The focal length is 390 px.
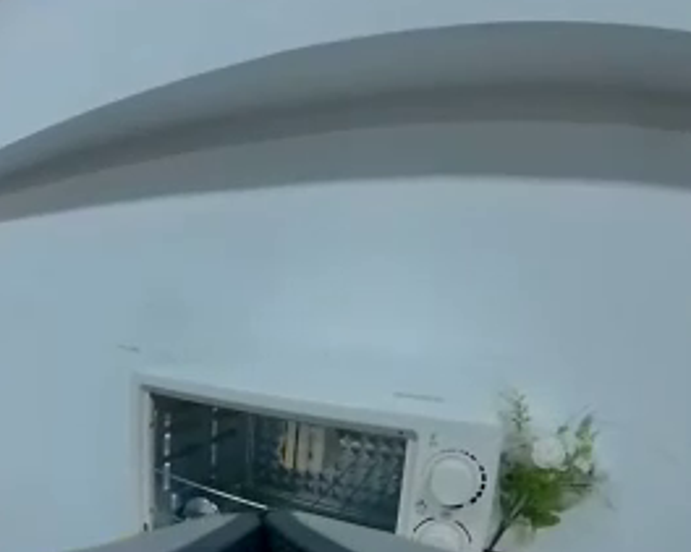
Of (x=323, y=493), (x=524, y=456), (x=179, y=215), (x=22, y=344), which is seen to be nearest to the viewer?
(x=524, y=456)

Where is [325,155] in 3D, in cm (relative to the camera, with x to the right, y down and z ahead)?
(-3.2, -21.8, 71.3)

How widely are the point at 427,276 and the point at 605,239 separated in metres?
0.28

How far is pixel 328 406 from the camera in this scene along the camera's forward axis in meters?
0.37

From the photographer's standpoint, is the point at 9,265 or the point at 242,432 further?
the point at 9,265

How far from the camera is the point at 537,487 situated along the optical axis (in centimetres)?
48.2

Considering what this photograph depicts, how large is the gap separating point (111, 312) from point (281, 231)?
0.47 meters

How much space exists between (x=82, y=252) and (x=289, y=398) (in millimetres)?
819

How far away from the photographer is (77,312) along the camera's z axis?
85.9 centimetres

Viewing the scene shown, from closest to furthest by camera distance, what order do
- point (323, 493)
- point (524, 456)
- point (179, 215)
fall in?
point (524, 456) → point (323, 493) → point (179, 215)

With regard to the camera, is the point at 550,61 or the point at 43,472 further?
the point at 43,472

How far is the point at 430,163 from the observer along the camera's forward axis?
65.8 centimetres

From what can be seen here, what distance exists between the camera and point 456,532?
1.010 ft

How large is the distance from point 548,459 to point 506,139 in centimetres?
47.2

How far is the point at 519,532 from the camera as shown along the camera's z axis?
20.56 inches

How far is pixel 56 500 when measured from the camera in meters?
0.81

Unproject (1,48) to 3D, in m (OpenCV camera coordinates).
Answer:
(-1.103, -0.824, 0.949)

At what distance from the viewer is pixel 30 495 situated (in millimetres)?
853

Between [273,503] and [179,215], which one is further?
[179,215]

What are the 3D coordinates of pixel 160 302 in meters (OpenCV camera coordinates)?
(-0.390, 0.050, 0.779)

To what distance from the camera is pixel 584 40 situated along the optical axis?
0.49 metres

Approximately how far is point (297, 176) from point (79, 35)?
688 mm

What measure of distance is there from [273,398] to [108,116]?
29.15 inches
